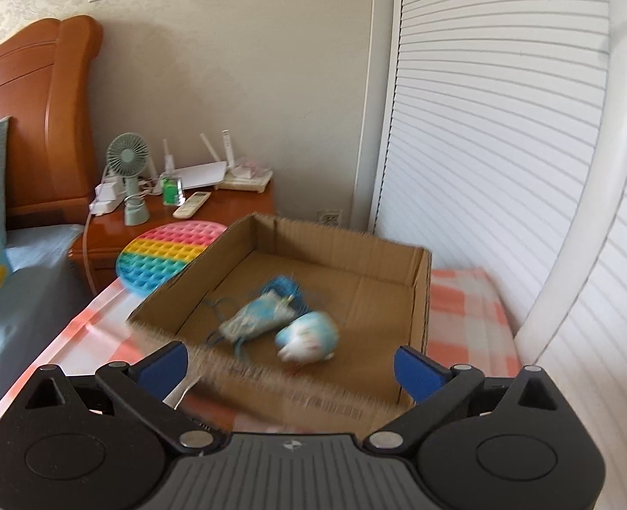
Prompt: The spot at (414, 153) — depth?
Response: 753 millimetres.

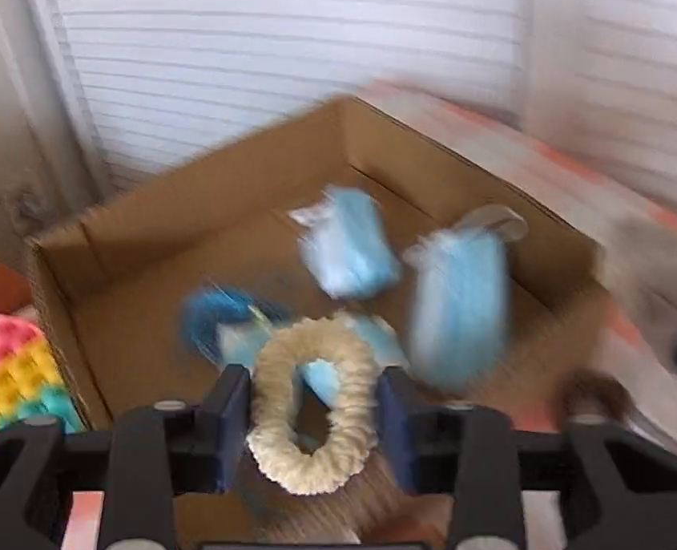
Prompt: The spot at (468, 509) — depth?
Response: 72 millimetres.

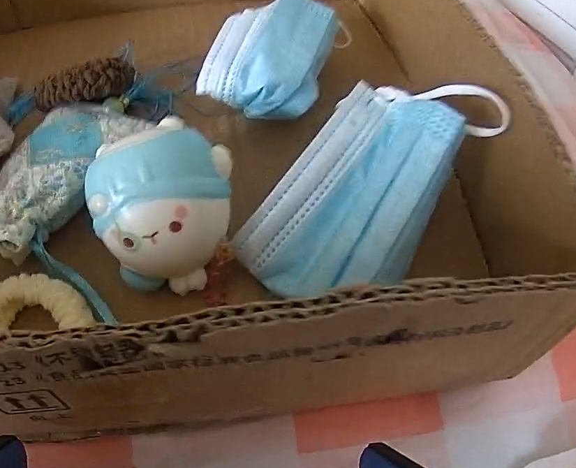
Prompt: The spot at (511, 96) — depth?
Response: 171 millimetres.

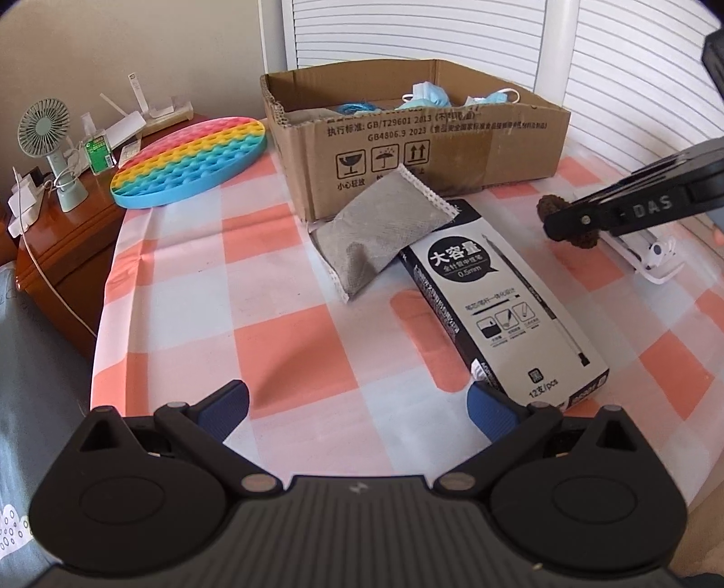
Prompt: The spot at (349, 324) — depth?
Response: 185 millimetres.

